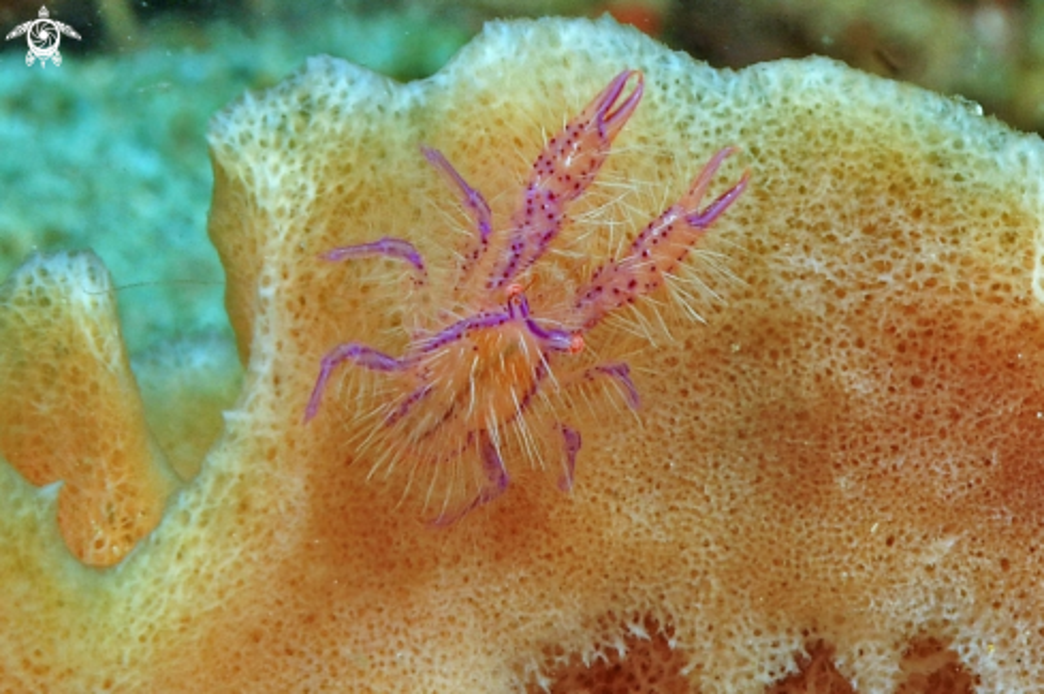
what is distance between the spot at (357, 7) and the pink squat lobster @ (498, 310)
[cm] 2.6 cm
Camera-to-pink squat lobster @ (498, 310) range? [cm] 6.1 cm
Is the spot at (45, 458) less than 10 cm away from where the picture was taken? yes
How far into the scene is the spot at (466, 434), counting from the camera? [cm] 6.1 cm
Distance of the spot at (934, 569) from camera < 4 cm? no
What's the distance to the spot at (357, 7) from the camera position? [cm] 7.5 cm
